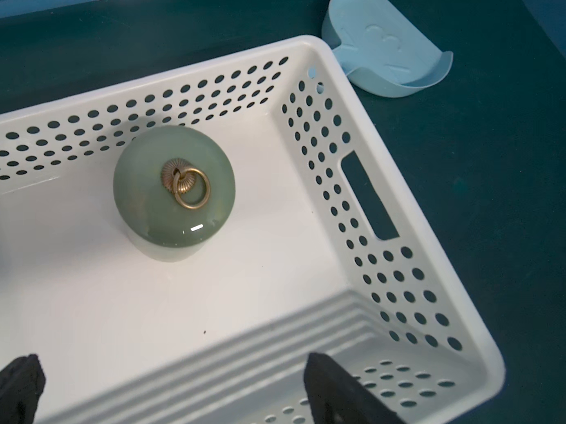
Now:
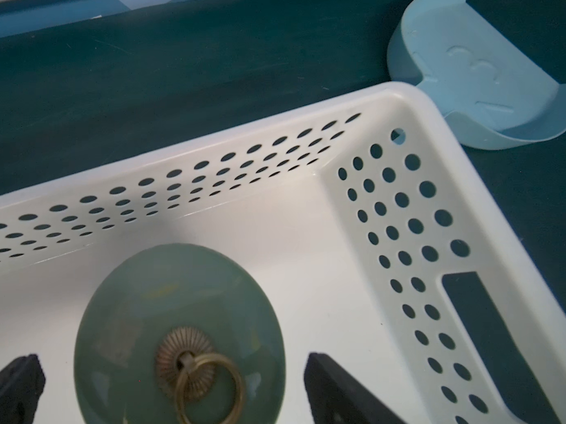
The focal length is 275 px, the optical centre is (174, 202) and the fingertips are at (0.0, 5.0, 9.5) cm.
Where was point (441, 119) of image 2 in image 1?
[335, 59]
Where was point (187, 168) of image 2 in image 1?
[176, 90]
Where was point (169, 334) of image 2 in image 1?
[168, 162]
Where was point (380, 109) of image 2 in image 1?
[299, 54]
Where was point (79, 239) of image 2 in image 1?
[100, 153]
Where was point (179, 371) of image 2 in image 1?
[174, 177]
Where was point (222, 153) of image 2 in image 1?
[198, 80]
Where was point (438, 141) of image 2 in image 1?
[332, 72]
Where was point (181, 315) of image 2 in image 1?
[174, 154]
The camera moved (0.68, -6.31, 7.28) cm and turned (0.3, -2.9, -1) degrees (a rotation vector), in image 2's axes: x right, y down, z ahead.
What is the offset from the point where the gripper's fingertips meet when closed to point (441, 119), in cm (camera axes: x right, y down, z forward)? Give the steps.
In image 1: (335, 59)
Lens distortion: small
Corrected for the turn = (335, 59) rotated by (-0.3, 2.9, 1) degrees = (356, 59)
Shift in x = 356 − 441 = -85 px
Pixels from centre = 356 − 174 = 182 px
Depth = (focal length × move right − pixels from centre × move ahead) ÷ shift = (275 × 0.68 − 182 × 7.28) ÷ (-85) = (187 − 1324.96) ÷ (-85) = -1137.96 ÷ (-85) = 13.4 cm
Right of the camera ≈ 13.0 cm
Down from the camera ≈ -3.8 cm
From the fingertips = (right, down, depth) − fingertips = (13.0, -3.8, 13.4) − (0.0, 5.0, 9.5) = (13.0, -8.8, 3.9) cm
Between the fingers? no
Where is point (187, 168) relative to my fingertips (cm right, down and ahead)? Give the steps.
In image 1: (176, 90)
Lens distortion: small, but non-square pixels can throw off triangulation
Estimated depth ≈ 14.4 cm
Right of the camera = (x − centre x) × depth ÷ focal length = (187 − 174) × 14.4 ÷ 275 = 0.7 cm
Down from the camera = (y − centre y) × depth ÷ focal length = (168 − 202) × 14.4 ÷ 275 = -1.8 cm
From the fingertips = (right, down, depth) − fingertips = (0.7, -1.8, 14.4) − (0.0, 5.0, 9.5) = (0.7, -6.8, 4.9) cm
Between the fingers? no
